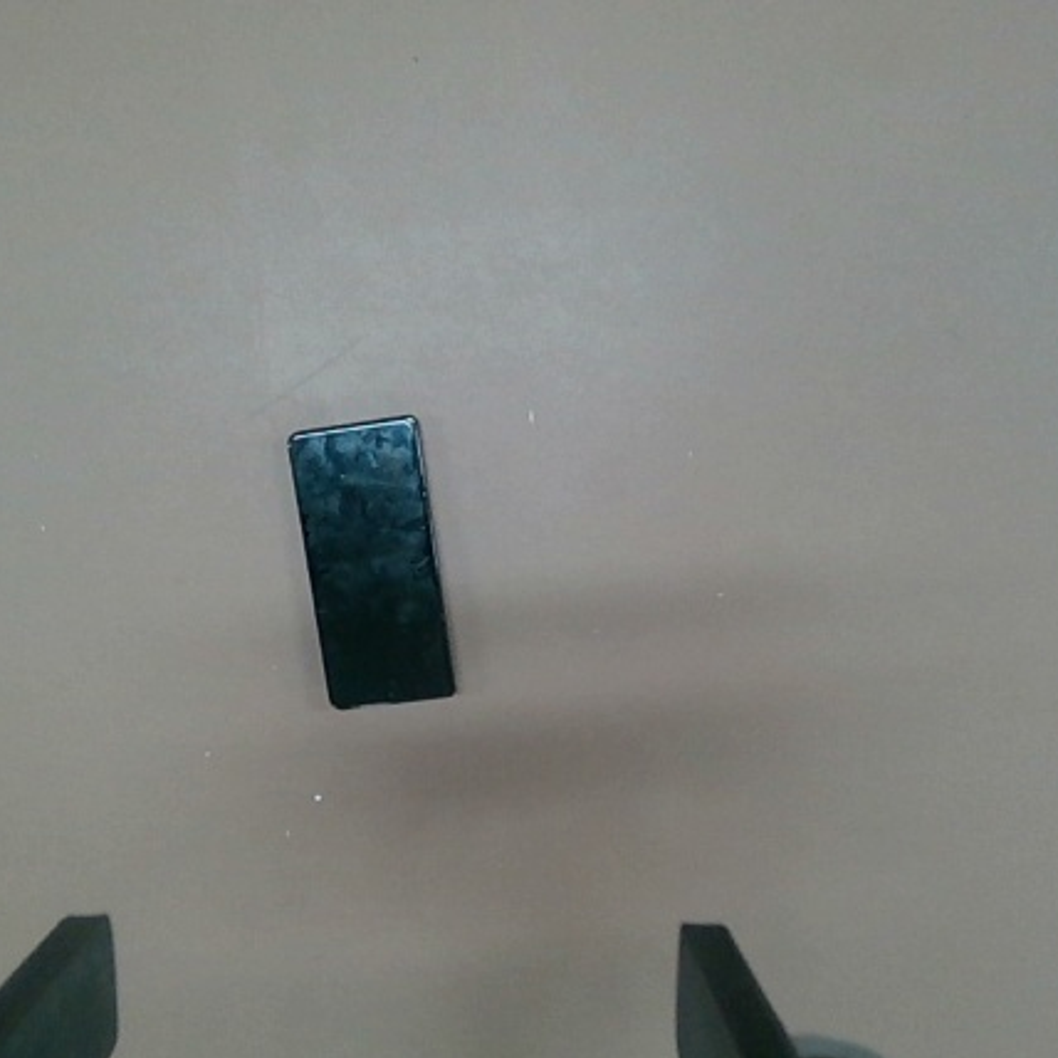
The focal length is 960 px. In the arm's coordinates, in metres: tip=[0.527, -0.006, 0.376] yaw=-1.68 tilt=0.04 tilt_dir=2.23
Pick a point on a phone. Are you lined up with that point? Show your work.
Phone: pixel (359, 483)
Spot straight below the gripper: (460, 607)
Gap right in the image ≈ -0.055 m
Gap up in the image ≈ 0.070 m
Image right, in the arm's axes = (cos(yaw), sin(yaw)) = (cos(-1.68), sin(-1.68)) = (-0.109, -0.994)
Image up, in the arm's axes = (-sin(yaw), cos(yaw)) = (0.994, -0.109)
Move = gap right × image right + gap up × image up = -0.055 × (-0.109, -0.994) + 0.070 × (0.994, -0.109) = (0.076, 0.047) m
Goal = tip + move = (0.527, -0.006) + (0.076, 0.047) = (0.603, 0.041) m
Distance to move = √(0.076² + 0.047²) = 0.089 m
Lined up (within 0.02 m)? 0.089 ≥ 0.02, so no
